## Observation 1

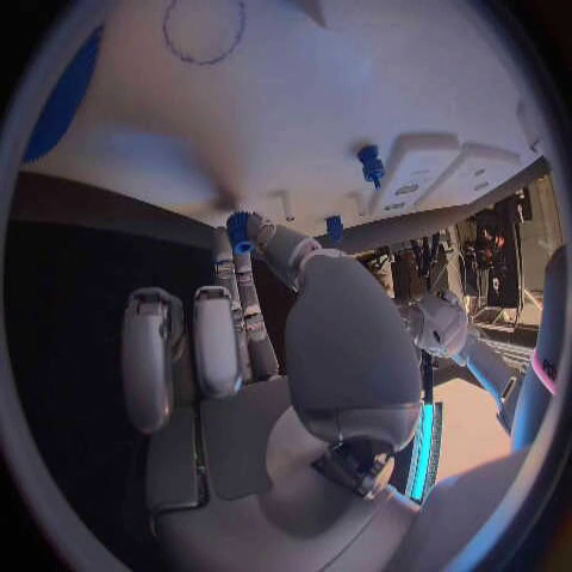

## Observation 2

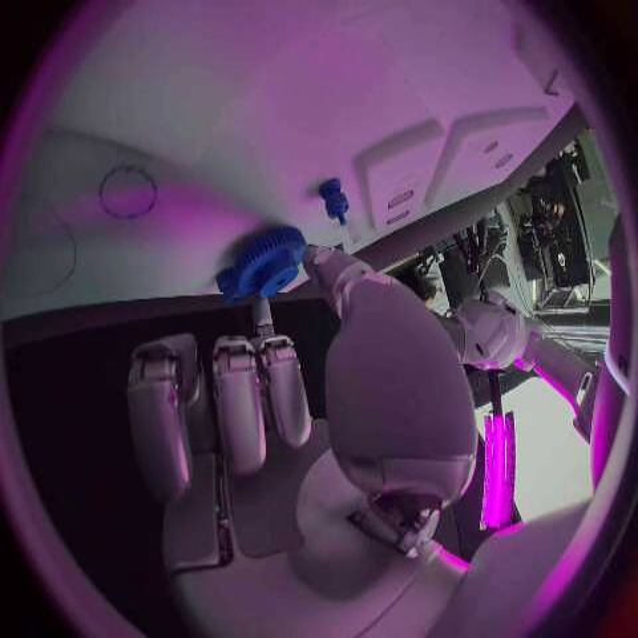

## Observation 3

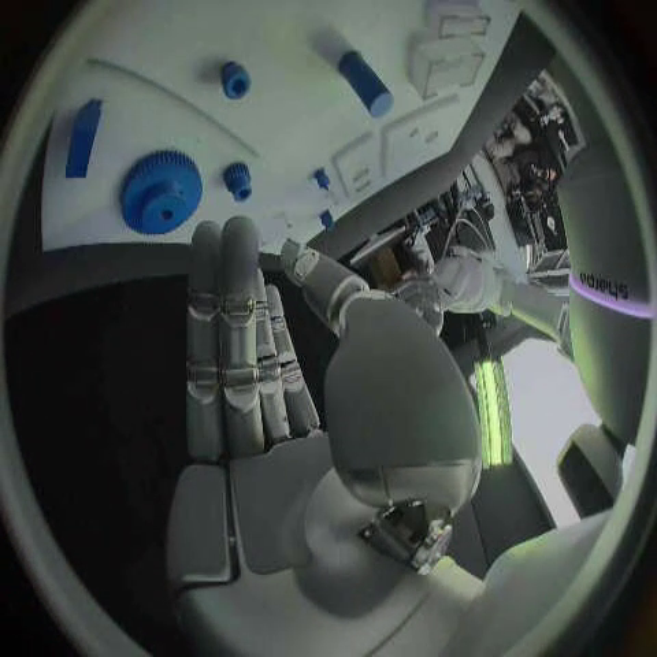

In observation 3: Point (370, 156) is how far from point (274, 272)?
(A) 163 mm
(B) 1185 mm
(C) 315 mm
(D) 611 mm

(C)

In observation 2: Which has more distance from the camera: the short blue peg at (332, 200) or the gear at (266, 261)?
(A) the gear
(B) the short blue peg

(A)

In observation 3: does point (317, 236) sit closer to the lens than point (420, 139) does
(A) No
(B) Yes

(A)

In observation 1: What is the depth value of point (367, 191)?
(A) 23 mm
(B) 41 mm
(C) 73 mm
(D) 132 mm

(D)

